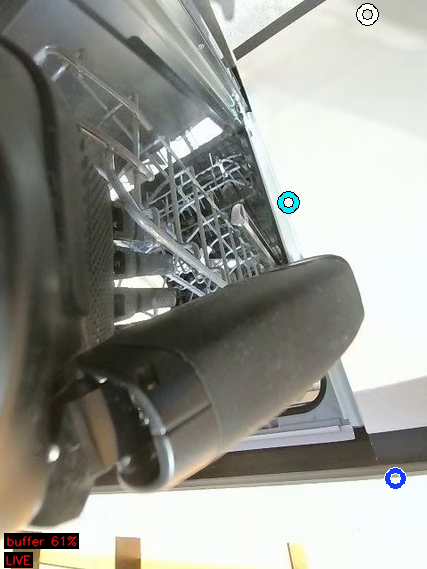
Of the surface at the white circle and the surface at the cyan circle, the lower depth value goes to the surface at the cyan circle.
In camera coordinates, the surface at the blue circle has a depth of 21.0 centimeters.
